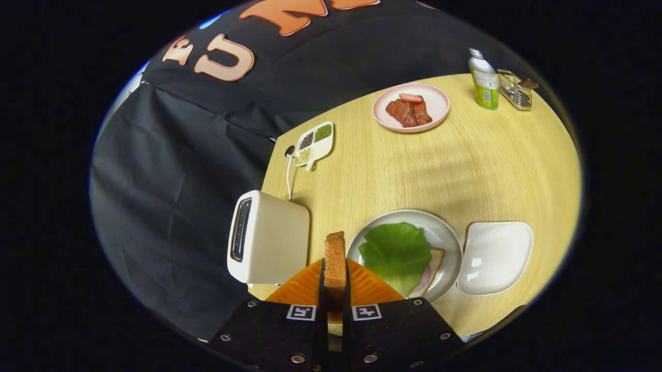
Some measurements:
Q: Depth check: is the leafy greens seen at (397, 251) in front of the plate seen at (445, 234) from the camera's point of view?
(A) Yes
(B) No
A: B
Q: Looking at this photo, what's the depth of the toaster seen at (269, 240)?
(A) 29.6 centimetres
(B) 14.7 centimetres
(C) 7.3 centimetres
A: A
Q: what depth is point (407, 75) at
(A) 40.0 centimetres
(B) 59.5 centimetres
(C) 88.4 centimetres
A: A
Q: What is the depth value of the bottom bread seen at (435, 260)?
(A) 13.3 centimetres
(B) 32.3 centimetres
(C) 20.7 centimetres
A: C
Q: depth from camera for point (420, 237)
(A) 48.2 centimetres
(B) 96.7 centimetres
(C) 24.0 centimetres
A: C
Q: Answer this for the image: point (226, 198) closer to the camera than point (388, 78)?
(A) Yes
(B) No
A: B
